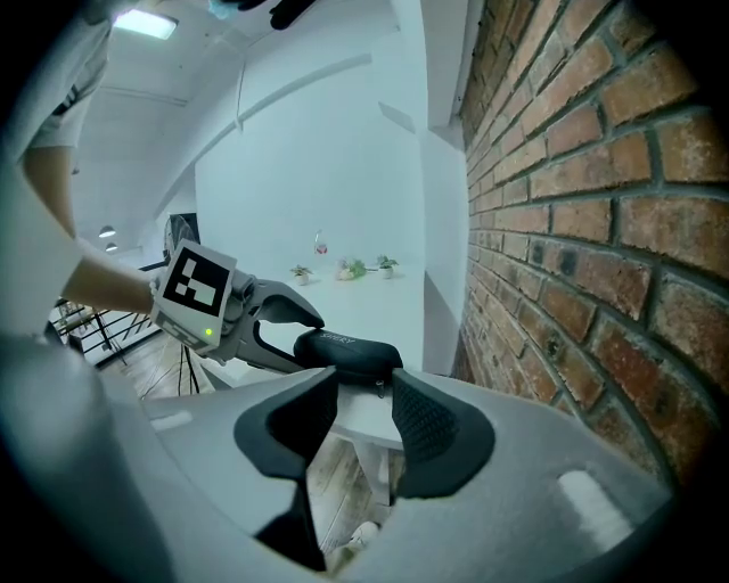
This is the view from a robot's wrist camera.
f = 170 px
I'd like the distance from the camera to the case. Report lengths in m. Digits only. 0.184
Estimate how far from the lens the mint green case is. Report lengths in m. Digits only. not in this picture
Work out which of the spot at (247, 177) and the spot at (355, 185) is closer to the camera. spot at (355, 185)
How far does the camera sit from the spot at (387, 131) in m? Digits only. 0.666
